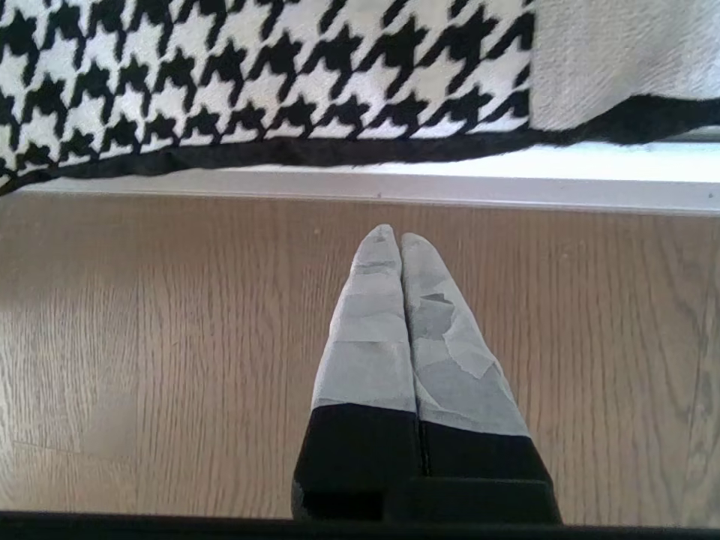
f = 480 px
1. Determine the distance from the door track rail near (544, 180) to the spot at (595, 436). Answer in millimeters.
About 168 mm.
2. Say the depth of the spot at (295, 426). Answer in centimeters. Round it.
About 36 cm.
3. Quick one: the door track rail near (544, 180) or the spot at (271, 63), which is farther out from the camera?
The door track rail near (544, 180).
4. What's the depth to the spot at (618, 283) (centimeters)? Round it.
About 29 cm.
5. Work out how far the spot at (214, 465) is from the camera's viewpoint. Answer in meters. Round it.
About 0.37 m.
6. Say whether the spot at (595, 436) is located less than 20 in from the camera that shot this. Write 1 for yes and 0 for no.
1
